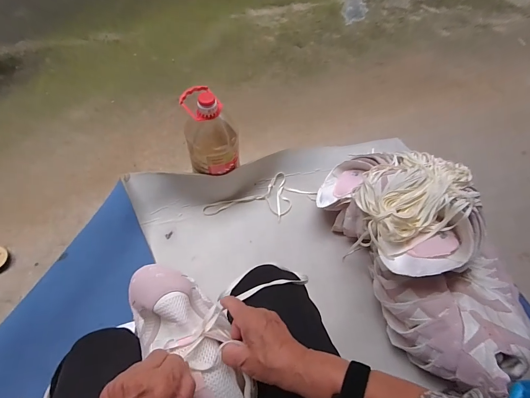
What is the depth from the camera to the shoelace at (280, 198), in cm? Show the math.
Opposite edges: (205, 215), (300, 173)
Actual size parallel to the image plane ≈ 34.6 cm
Apparent size = sqrt((300 - 205)^2 + (215 - 173)^2) = 104 px
Focal length ≈ 300 px
Depth = focal length * actual size / apparent size = 300 * 34.6 / 104 = 99.8 cm
